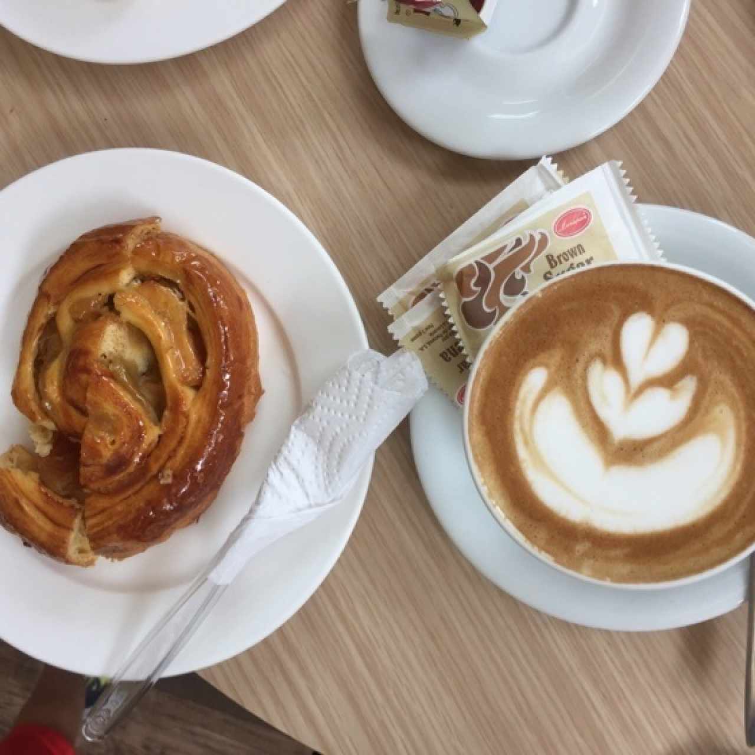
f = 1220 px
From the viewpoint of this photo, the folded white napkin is 454 mm away.
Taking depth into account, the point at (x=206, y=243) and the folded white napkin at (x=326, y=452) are 98 mm apart.
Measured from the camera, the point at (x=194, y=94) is 492 mm away.
